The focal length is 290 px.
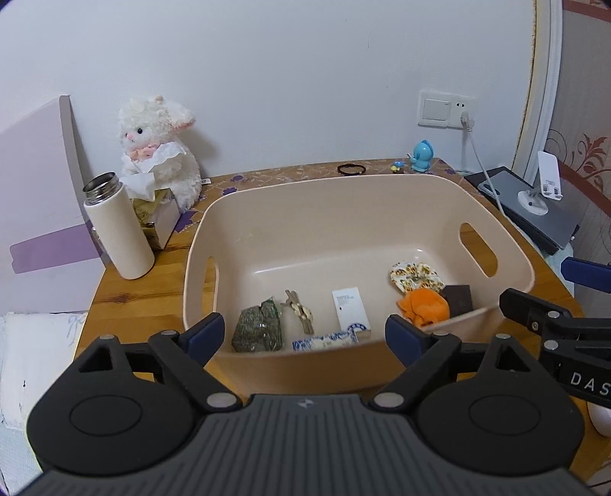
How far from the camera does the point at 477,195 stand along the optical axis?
510 millimetres

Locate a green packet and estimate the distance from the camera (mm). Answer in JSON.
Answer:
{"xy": [260, 326], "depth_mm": 282}

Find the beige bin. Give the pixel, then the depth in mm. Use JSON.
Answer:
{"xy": [508, 244], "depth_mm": 229}

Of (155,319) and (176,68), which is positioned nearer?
(155,319)

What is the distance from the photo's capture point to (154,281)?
366 mm

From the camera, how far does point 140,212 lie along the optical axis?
393 mm

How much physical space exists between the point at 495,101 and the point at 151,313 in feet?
2.92

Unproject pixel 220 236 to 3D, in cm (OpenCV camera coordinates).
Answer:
(-9.4, -1.3, 30.4)

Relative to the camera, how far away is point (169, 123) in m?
0.43

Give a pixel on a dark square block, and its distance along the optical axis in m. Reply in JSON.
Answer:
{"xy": [458, 297], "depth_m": 0.276}

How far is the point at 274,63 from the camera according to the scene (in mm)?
466

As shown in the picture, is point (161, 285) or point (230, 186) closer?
point (161, 285)

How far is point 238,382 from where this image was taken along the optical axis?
19.1 cm

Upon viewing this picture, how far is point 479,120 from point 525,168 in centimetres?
28.0

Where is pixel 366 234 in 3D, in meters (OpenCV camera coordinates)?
(0.078, -0.018, 0.363)

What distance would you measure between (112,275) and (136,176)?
16.2 cm

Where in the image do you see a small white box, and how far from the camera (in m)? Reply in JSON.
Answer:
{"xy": [349, 307], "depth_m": 0.308}

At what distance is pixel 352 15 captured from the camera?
41.3 centimetres

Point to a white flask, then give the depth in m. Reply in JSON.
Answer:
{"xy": [118, 229], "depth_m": 0.317}

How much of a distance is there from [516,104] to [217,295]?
2.883ft

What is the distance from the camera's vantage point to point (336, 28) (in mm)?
431

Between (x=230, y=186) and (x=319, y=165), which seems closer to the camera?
(x=230, y=186)

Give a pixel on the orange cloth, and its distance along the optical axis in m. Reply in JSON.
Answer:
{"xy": [424, 307], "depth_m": 0.271}
